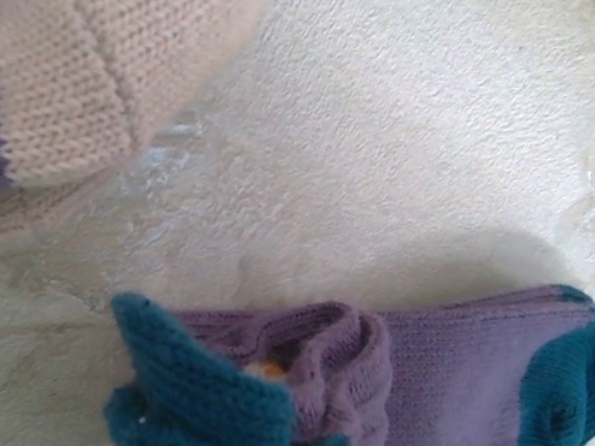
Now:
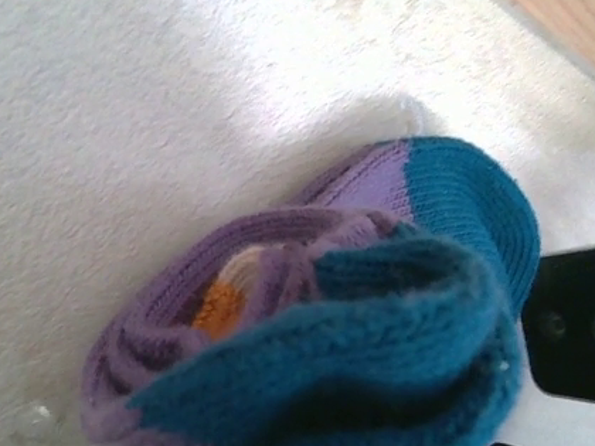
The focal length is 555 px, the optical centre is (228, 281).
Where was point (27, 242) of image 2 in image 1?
[330, 148]
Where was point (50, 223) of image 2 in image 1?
[347, 136]
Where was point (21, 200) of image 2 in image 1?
[335, 113]
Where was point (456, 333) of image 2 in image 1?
moved
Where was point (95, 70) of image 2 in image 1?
[406, 23]
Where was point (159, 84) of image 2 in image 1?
[443, 45]
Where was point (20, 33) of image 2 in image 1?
out of view
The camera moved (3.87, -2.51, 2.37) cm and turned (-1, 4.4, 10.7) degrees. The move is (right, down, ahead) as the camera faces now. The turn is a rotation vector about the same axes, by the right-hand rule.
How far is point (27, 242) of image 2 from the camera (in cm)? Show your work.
In image 1: (330, 148)
Lens distortion: small
Corrected for the turn = (330, 148) rotated by (1, -4.4, -10.7) degrees = (260, 126)
Parallax in x = 260 - 27 = 233 px
Pixels from centre = 260 - 228 = 32 px
Depth = (focal length · move right - pixels from centre · move ahead) / parallax = (555 · 3.87 - 32 · 2.37) / 233 = (2147.85 - 75.84) / 233 = 2072.01 / 233 = 8.9 cm
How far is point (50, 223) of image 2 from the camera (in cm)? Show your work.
In image 1: (347, 136)
Lens distortion: small
Corrected for the turn = (347, 136) rotated by (1, -4.4, -10.7) degrees = (274, 112)
Parallax in x = 274 - 50 = 224 px
Pixels from centre = 274 - 228 = 46 px
Depth = (focal length · move right - pixels from centre · move ahead) / parallax = (555 · 3.87 - 46 · 2.37) / 224 = (2147.85 - 109.02) / 224 = 2038.83 / 224 = 9.1 cm
